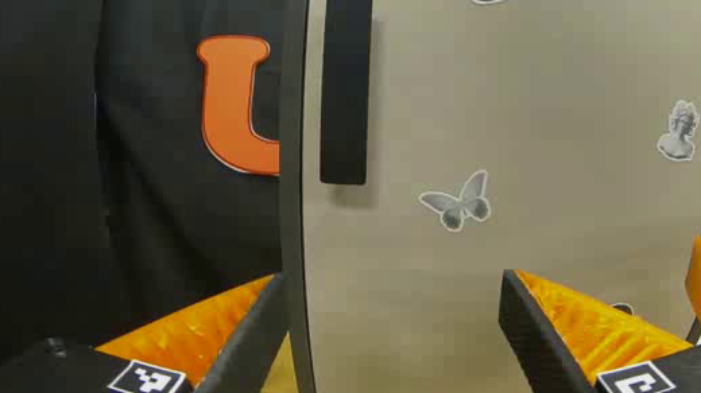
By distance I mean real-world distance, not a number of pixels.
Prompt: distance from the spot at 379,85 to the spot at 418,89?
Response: About 0.026 m.

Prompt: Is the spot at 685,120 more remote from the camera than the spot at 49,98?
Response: No.

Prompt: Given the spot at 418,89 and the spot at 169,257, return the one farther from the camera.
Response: The spot at 169,257.

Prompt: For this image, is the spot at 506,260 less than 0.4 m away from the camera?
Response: Yes.

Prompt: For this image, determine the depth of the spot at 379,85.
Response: About 0.273 m.

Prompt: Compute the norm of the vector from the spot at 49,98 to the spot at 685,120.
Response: About 0.945 m.

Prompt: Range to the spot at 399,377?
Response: About 0.340 m.

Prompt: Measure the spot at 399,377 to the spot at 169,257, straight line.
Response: About 0.684 m.

